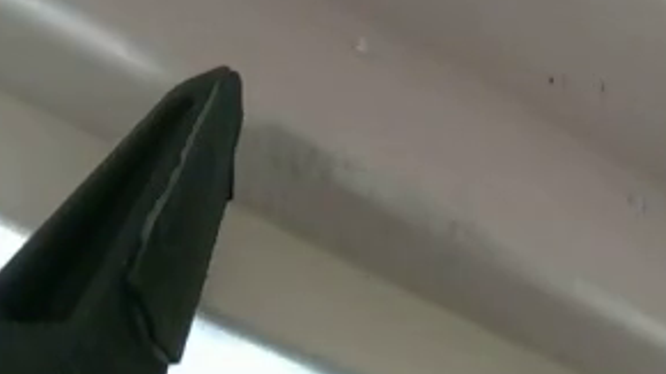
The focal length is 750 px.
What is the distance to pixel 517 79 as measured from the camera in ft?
0.88

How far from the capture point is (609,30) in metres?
0.26

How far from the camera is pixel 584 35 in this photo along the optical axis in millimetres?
260

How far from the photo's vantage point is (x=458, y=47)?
0.27 m
